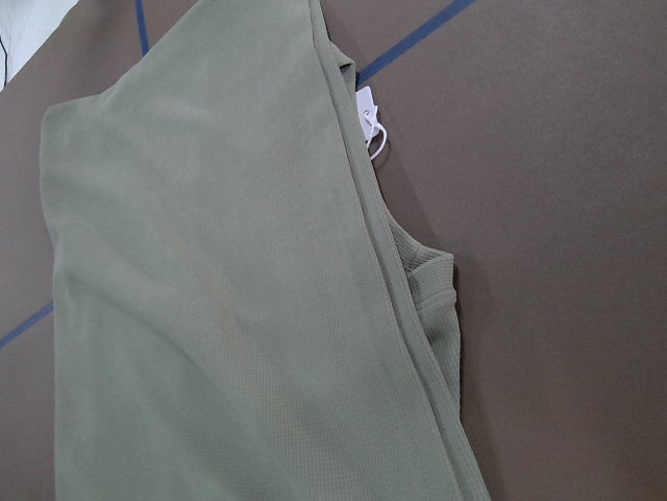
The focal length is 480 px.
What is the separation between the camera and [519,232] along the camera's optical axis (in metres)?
0.242

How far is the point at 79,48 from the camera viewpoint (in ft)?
1.915

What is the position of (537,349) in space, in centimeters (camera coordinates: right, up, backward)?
(9.4, -4.6, -22.3)

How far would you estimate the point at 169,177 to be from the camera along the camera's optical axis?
411 mm

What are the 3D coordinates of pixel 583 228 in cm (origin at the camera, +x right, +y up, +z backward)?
(11.7, 1.0, -22.7)

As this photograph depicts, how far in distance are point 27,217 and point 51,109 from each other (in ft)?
0.430

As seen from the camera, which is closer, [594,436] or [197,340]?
[594,436]

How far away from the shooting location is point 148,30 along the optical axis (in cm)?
50.4

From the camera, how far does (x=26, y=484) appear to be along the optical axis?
40.5cm

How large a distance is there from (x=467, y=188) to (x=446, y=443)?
0.132 m

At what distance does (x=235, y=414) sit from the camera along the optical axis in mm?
307

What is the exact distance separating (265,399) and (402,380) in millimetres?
93

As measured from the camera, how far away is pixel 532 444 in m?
0.214

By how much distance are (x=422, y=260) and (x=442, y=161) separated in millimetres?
59

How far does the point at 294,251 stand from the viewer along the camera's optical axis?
316 millimetres

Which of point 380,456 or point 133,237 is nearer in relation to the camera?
point 380,456

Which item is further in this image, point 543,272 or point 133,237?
point 133,237

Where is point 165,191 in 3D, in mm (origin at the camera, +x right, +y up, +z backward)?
(-144, 49, -408)

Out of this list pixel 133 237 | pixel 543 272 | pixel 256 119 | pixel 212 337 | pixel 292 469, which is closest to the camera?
pixel 543 272

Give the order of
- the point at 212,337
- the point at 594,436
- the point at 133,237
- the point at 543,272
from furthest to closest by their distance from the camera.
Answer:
the point at 133,237, the point at 212,337, the point at 543,272, the point at 594,436

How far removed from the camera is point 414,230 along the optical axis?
0.274 m

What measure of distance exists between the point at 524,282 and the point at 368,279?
0.281 ft

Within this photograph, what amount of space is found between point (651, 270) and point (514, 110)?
10.8 cm
